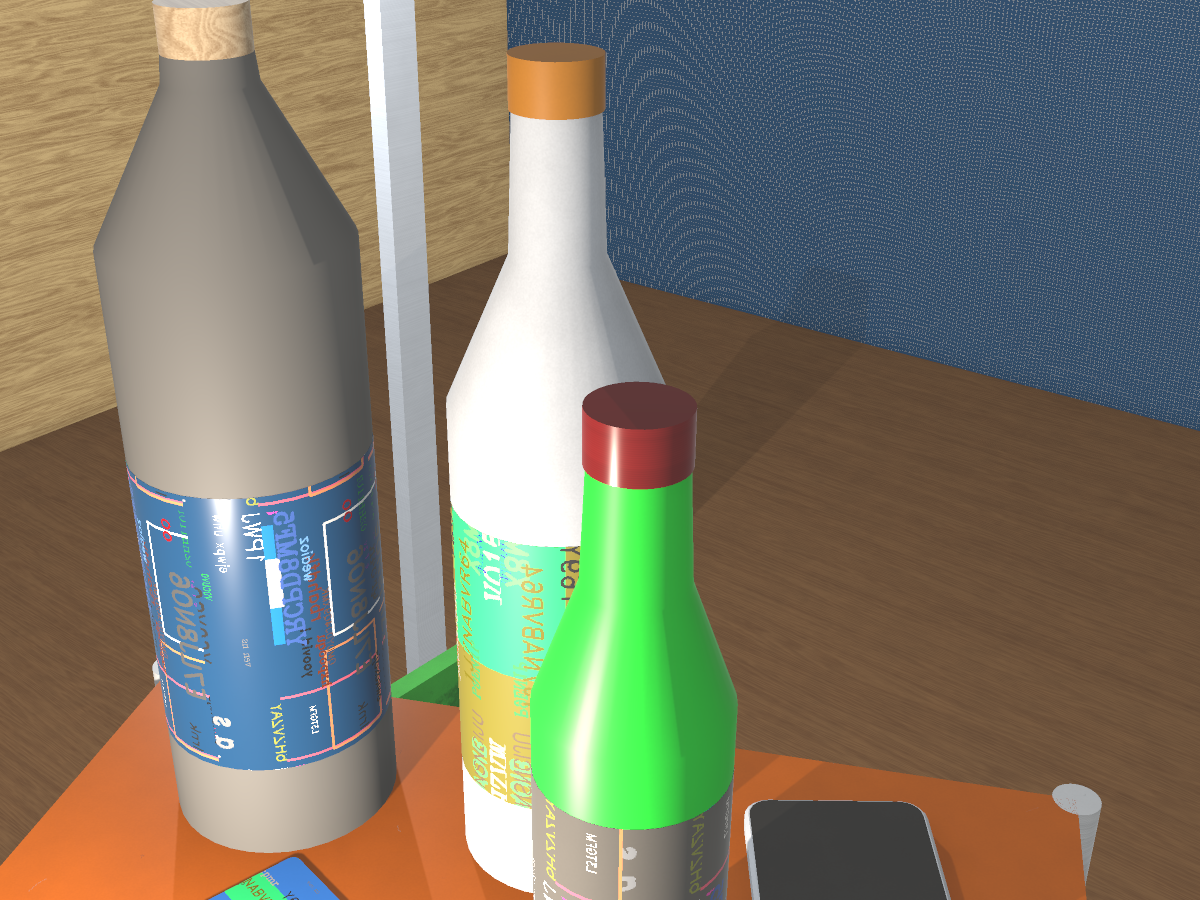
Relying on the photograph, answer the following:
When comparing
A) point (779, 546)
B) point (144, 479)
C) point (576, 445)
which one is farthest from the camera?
point (779, 546)

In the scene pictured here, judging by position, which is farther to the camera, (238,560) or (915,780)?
(915,780)

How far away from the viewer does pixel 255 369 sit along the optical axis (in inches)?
18.46

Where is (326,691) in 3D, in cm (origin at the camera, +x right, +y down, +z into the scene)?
(-10.1, 8.9, 53.4)

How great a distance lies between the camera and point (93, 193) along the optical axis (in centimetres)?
356.1

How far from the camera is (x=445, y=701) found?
4.400 feet

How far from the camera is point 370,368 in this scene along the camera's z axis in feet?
13.219

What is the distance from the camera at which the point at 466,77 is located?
4.521 meters

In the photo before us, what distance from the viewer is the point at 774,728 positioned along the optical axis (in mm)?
2582

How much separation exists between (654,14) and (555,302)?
4.003 metres

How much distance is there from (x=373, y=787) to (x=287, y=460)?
0.510 ft

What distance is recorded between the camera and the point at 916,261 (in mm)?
4019

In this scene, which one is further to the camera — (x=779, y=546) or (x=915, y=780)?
(x=779, y=546)

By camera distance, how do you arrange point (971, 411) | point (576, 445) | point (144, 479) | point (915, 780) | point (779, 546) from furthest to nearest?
point (971, 411)
point (779, 546)
point (915, 780)
point (144, 479)
point (576, 445)

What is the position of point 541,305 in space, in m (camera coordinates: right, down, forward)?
(-0.018, -0.045, 0.452)

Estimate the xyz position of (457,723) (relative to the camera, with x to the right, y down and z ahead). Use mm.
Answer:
(-62, 119, 630)

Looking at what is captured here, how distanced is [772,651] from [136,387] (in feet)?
7.895

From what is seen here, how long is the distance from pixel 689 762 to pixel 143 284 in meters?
0.227

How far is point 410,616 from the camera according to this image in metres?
2.326

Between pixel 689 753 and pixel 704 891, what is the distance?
0.179 ft

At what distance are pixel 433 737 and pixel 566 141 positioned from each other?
0.292 m

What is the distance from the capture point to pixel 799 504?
3333 mm
